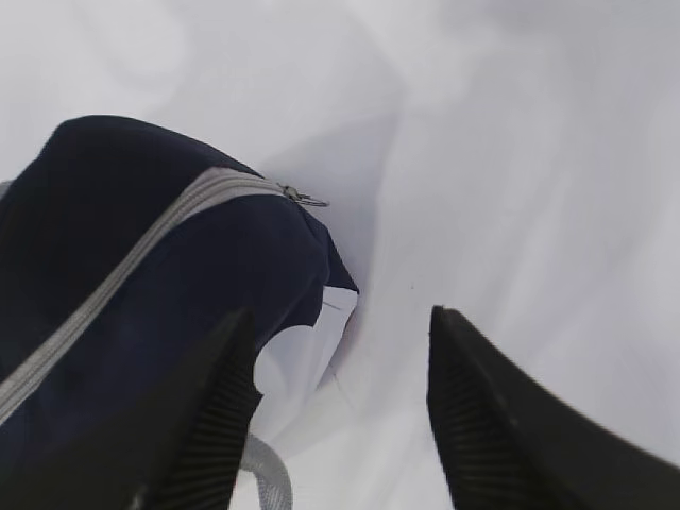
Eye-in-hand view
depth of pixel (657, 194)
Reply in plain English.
From the lens, pixel (657, 194) is about 34.8 cm away.
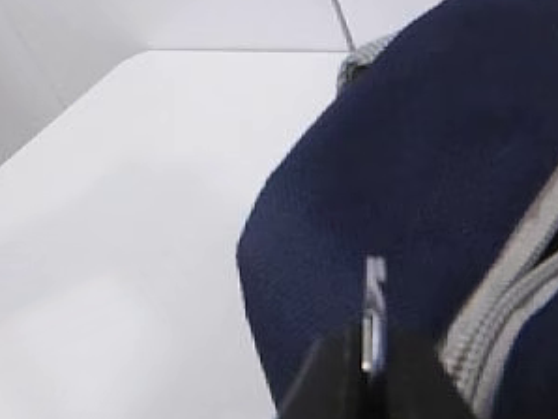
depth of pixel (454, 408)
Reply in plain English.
From the lens, pixel (454, 408) is about 9.4 cm away.
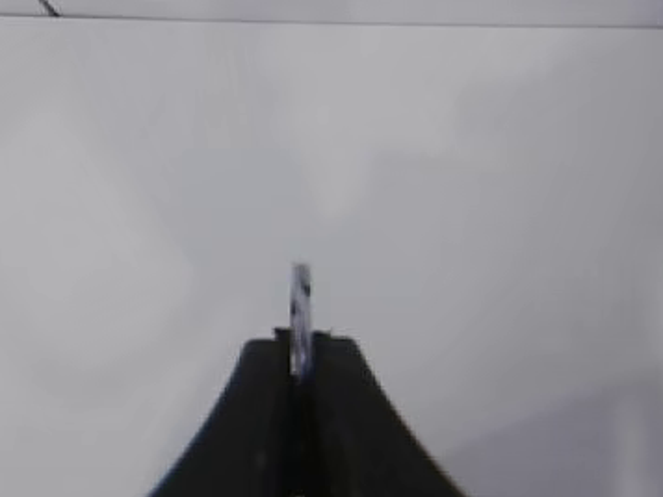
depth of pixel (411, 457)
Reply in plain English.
From the lens, pixel (411, 457) is about 8.8 cm away.
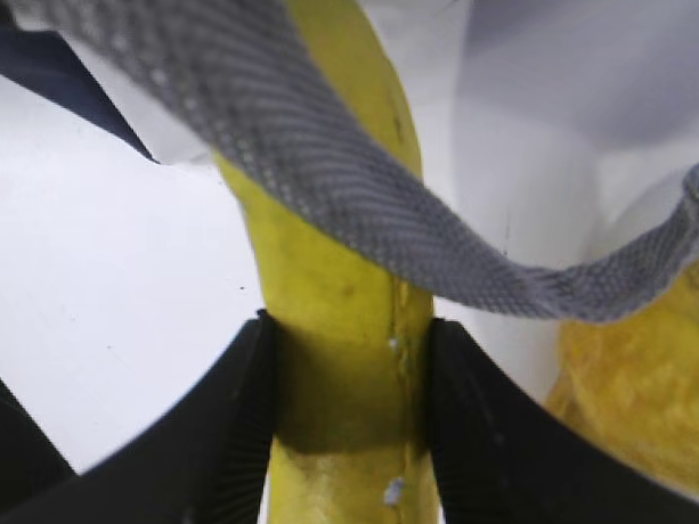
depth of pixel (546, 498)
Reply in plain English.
From the lens, pixel (546, 498) is about 6.2 cm away.
